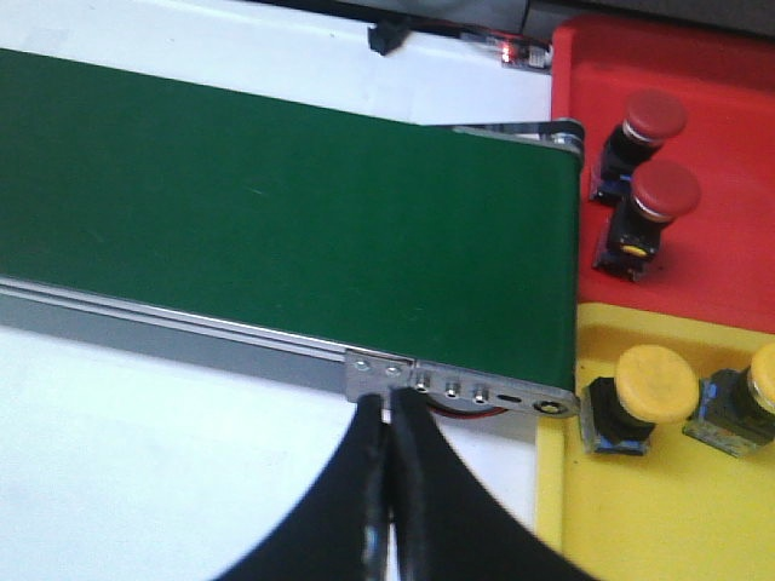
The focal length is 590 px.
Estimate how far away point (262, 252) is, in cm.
31.2
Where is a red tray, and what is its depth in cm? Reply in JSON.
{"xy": [711, 272], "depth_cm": 39.9}
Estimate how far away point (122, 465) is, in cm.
32.3
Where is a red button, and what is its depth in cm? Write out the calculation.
Pixel: (655, 114)
Endpoints: (627, 105), (684, 125)
Size in pixels = sqrt((684 - 627)**2 + (125 - 105)**2) = 60 px
Real size ~ 3.5 cm
Depth = focal length * real size / size in pixels = 590 * 3.5 / 60 = 34.4 cm
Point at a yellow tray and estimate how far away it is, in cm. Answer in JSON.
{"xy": [684, 511], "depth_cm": 32.0}
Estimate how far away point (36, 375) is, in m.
0.345
